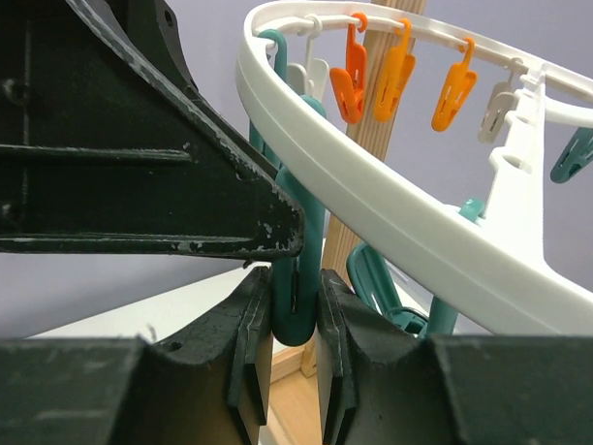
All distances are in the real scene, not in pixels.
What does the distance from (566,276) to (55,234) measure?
611mm

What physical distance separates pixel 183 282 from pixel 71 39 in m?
0.691

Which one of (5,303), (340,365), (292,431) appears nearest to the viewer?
(340,365)

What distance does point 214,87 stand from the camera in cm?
56.8

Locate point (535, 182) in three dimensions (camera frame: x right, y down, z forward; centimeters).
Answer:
(7.5, -1.2, 11.9)

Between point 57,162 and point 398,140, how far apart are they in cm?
67.8

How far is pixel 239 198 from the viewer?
92 mm

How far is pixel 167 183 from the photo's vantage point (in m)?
0.091

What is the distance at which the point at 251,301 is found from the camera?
0.103 meters

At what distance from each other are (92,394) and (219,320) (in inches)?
2.32

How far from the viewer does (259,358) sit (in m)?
0.098

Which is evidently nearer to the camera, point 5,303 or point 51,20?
point 51,20

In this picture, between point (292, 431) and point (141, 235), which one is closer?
point (141, 235)

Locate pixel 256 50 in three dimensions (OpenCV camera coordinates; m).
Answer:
(-0.013, -0.054, 0.119)

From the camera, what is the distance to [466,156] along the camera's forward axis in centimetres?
60.6

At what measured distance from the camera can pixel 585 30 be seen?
1.514 ft

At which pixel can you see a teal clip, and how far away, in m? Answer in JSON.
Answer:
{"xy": [296, 282], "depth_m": 0.112}

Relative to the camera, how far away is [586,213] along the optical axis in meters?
0.480
